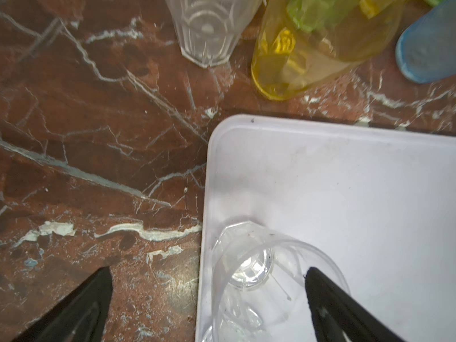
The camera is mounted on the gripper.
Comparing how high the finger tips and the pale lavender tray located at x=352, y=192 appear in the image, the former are lower.
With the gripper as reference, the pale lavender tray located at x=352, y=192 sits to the right.
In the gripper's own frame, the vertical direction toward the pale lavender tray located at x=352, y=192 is down.
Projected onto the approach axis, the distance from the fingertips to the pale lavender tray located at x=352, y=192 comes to 11.6 centimetres.
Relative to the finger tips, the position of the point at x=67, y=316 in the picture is lower.
